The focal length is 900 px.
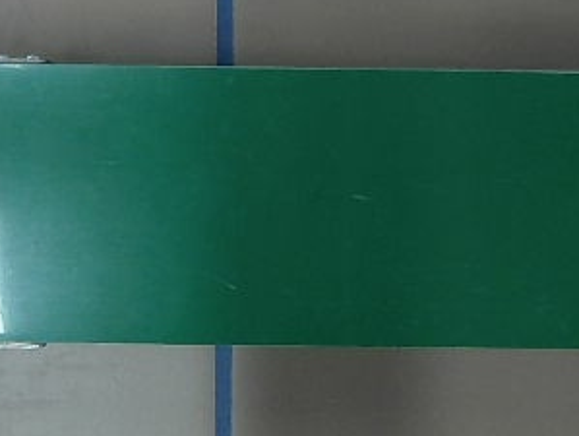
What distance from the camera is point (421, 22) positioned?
55.4cm

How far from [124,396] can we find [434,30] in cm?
29.5

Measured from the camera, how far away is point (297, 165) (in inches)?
19.01

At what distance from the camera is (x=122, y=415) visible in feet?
1.813

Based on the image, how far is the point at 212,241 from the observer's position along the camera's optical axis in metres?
0.481

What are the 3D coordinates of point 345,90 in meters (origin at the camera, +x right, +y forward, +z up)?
(0.030, 0.482, 0.068)

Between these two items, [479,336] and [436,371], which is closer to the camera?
[479,336]

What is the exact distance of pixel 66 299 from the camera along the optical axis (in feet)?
1.559

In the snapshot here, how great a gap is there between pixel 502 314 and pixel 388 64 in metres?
0.164

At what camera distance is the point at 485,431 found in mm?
577

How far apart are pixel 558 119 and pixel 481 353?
159 mm

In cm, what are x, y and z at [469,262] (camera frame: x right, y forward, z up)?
(9.6, 49.7, -2.4)

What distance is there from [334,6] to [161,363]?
243 millimetres

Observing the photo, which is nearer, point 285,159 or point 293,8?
point 285,159

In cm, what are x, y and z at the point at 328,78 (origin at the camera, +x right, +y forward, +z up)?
(2.0, 48.1, 7.5)

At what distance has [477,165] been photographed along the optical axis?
1.618 ft

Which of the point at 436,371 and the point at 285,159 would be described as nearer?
the point at 285,159

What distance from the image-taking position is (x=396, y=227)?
1.612ft

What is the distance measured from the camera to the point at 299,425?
0.564 m

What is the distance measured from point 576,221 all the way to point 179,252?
0.215m

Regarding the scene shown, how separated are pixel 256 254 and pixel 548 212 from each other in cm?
15.9
